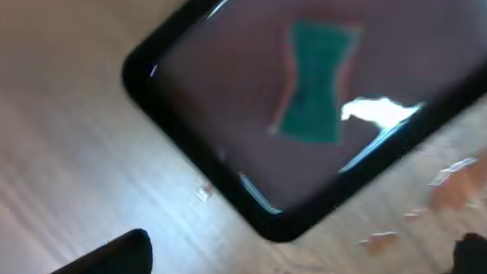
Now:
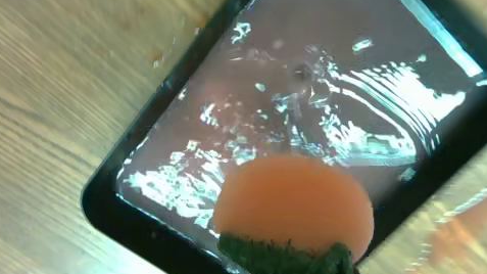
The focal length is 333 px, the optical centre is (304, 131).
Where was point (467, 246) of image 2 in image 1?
[468, 200]
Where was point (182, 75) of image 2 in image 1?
out of view
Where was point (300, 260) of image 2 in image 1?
on the gripper
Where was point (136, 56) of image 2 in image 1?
out of view
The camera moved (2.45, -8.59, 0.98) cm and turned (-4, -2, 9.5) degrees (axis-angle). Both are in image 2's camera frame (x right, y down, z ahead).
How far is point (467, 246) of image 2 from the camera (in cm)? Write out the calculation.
Match in image 1: (468, 200)
Lens distortion: small
With the camera's turn undone = (468, 200) rotated by (4, 2, -9.5) degrees = (488, 148)
Disparity in y = 148 - 246 = -98 px
Pixels from centre = 148 - 131 = 17 px
Depth = (focal length * move down - pixels from centre * move ahead) / disparity = (333 * (-8.59) - 17 * 0.98) / (-98) = (-2860.47 - 16.66) / (-98) = -2877.13 / (-98) = 29.4 cm
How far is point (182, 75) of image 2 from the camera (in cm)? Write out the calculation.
Match in image 1: out of view, so can't triangulate
Estimated depth: about 23.6 cm
